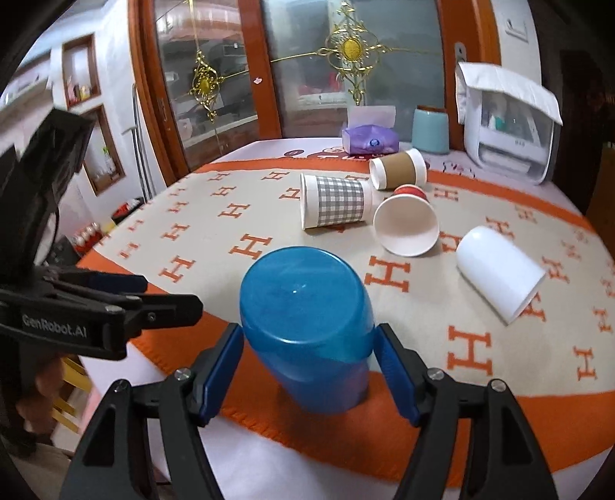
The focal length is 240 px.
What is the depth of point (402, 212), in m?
0.23
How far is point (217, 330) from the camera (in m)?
0.20
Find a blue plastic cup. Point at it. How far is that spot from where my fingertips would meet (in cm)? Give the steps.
Where the fingertips would meet: pixel (309, 329), depth ≈ 12.9 cm
Blue plastic cup: pixel (308, 327), depth ≈ 9.0 cm
Ahead = object depth − fingertip depth = 9.0 − 12.9 = -3.9 cm
Right of the fingertips ≈ -0.1 cm
Down from the fingertips ≈ -1.2 cm
Total distance = √(ahead² + right² + down²) = √((-3.9)² + (-0.1)² + (-1.2)²) = 4.1 cm
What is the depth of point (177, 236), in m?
0.34
